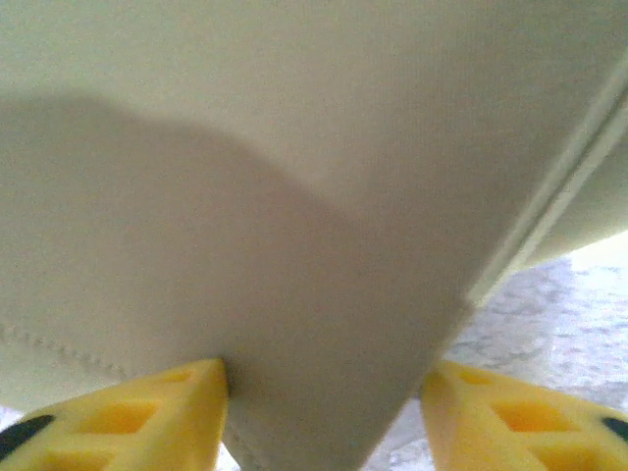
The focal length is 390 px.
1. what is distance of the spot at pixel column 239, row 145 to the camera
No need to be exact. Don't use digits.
Eight centimetres.
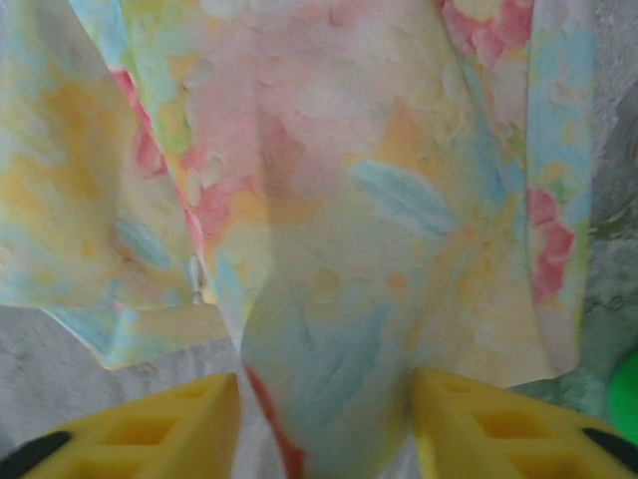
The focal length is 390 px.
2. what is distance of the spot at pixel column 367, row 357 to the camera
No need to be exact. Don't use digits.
Eight centimetres.
